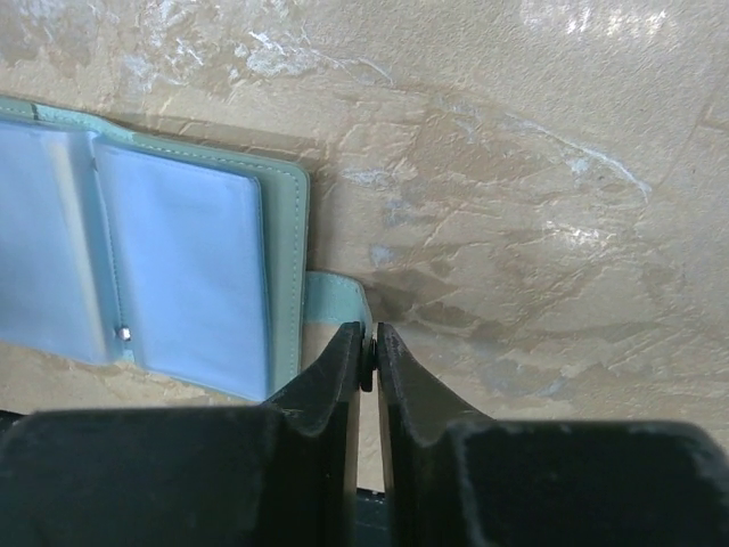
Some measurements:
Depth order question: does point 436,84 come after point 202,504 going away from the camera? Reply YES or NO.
YES.
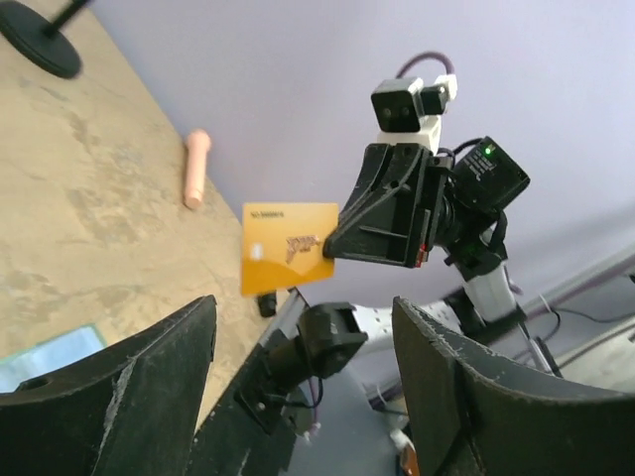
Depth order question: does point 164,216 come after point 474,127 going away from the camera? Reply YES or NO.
NO.
